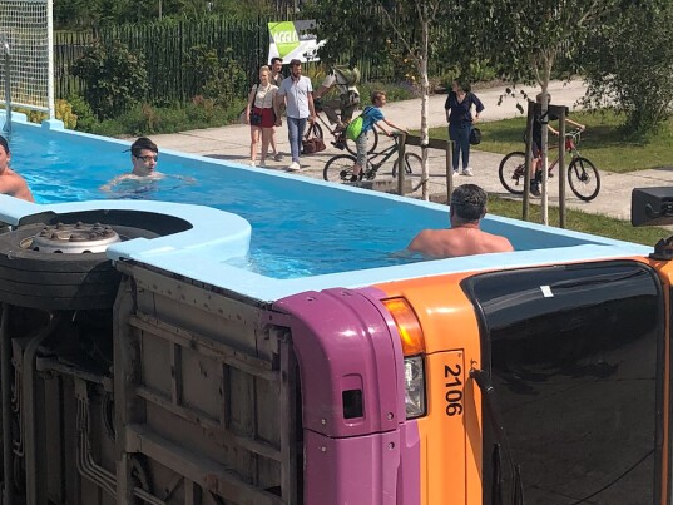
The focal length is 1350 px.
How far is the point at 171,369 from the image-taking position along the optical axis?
5447 millimetres

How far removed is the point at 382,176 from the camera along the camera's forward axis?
66.7 feet

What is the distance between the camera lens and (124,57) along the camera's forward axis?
26.9m

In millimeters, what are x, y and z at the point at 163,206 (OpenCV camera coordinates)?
(-876, -235, 6815)

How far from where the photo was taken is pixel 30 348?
20.8 feet

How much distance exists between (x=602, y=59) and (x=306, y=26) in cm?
916

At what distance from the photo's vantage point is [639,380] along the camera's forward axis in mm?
5312

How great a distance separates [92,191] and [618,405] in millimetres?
6688

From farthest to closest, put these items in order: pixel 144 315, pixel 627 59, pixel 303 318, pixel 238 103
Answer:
pixel 238 103 → pixel 627 59 → pixel 144 315 → pixel 303 318

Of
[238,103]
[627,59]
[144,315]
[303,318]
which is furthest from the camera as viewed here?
[238,103]

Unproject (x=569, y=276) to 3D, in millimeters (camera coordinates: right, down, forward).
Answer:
(863, 87, 5156)

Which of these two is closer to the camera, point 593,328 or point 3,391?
point 593,328

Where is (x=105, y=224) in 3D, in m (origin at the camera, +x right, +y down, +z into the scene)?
(-1.12, -0.13, 6.51)

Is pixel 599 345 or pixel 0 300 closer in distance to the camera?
pixel 599 345

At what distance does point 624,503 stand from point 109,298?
89.6 inches

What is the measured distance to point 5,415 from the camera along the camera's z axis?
22.2 ft

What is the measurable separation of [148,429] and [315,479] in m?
1.27

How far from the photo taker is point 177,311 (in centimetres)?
534

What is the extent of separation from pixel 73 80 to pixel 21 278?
21991 millimetres

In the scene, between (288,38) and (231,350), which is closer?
(231,350)

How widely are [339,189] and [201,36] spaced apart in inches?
833

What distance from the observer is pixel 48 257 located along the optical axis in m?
5.84

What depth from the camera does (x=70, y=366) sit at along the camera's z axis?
6.19m
